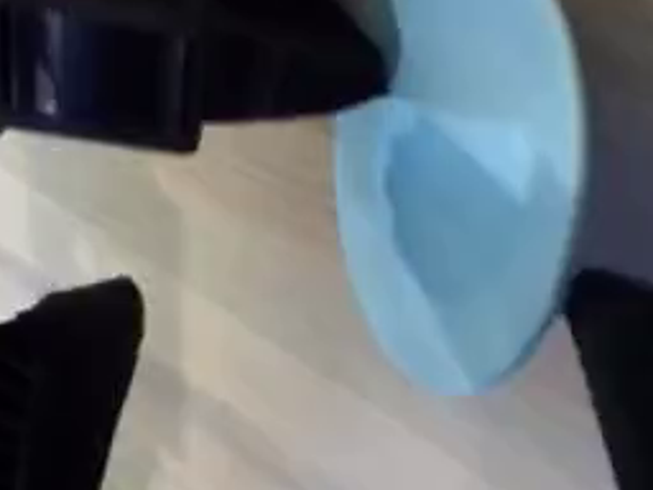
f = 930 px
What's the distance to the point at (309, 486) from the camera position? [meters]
0.365 m.
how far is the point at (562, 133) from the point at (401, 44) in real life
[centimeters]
7.3 cm.
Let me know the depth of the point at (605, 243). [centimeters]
24.2 cm.
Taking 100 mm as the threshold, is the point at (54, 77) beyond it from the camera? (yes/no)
Yes.
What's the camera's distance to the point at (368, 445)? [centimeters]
33.3 cm.
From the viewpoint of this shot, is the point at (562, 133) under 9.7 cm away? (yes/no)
No.
